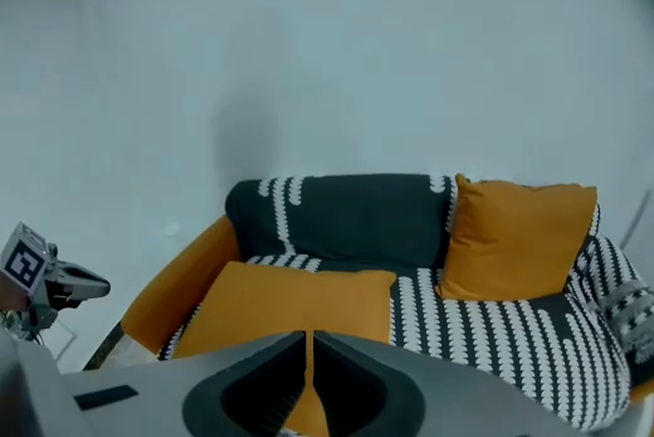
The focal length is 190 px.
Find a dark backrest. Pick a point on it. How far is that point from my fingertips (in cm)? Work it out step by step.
Where the fingertips would meet: pixel (294, 326), depth ≈ 10.7 cm
Dark backrest: pixel (384, 215), depth ≈ 56.6 cm
Ahead = object depth − fingertip depth = 56.6 − 10.7 = 45.9 cm
Right of the fingertips ≈ 24.9 cm
Down from the fingertips ≈ -12.0 cm
Distance = √(ahead² + right² + down²) = √(45.9² + 24.9² + (-12.0)²) = 53.6 cm
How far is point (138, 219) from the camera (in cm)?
97.6
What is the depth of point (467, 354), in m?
0.32
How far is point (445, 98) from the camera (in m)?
0.37
